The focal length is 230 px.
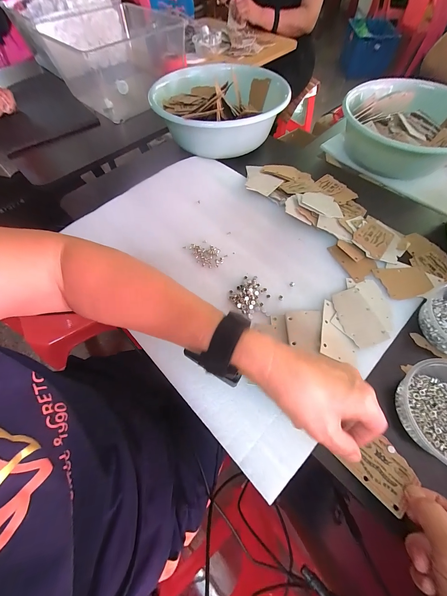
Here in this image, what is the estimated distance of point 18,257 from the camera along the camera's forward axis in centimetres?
19.8

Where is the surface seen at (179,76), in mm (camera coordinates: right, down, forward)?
(-110, -552, 572)

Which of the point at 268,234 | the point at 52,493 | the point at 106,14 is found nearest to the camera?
the point at 52,493

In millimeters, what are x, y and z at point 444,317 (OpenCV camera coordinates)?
(306, 27, 319)

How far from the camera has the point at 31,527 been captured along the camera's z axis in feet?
0.491

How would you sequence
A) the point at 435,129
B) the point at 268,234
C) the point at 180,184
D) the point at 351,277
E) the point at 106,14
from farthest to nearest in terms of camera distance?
the point at 106,14 > the point at 435,129 > the point at 180,184 > the point at 268,234 > the point at 351,277

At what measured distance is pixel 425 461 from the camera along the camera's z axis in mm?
273

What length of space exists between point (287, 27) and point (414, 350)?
60.46 inches

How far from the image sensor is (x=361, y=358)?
303mm

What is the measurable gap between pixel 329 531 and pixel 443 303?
0.554 meters

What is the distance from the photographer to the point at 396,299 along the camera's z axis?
1.139 ft

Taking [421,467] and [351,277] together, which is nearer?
[421,467]

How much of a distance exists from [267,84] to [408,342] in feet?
2.116

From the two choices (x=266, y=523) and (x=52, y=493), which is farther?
(x=266, y=523)

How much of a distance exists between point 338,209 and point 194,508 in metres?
0.551

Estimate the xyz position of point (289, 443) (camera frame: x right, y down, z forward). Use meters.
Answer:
(0.075, 0.167, 0.263)

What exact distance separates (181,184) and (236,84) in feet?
0.963

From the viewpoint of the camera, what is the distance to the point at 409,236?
414mm

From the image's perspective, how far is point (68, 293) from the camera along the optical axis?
21.4 centimetres

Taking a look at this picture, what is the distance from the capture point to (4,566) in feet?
0.432

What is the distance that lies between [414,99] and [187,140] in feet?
1.906

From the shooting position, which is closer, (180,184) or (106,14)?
(180,184)

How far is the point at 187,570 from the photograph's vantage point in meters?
0.631
